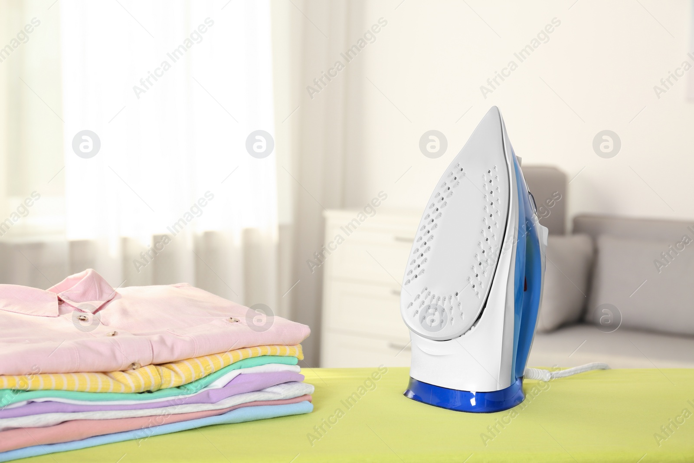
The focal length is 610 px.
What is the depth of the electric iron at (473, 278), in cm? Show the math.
Edges: (496, 107), (446, 408)
Physical size across the line of sight ~ 35.5 cm
Apparent size = sqrt((496 - 446)**2 + (408 - 107)**2) = 305 px
Distance from the camera = focal length * physical size / apparent size = 610 * 35.5 / 305 = 71.0 cm
